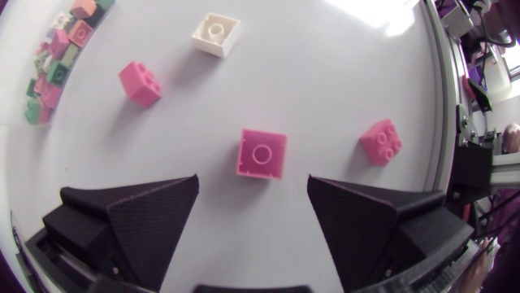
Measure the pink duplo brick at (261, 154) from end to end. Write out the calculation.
Actual size ~ 3.2 cm
Edges: (238, 151), (284, 158)
Apparent size = sqrt((284 - 238)**2 + (158 - 151)**2) = 47 px
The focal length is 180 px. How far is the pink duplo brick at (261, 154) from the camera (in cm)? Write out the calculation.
Distance = focal length * actual size / apparent size = 180 * 3.2 / 47 = 12.3 cm
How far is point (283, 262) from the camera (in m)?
0.135
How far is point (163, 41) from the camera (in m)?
0.160
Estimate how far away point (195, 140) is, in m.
0.147
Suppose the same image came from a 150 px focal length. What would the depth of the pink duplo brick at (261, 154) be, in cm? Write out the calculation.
Distance = focal length * actual size / apparent size = 150 * 3.2 / 47 = 10.2 cm
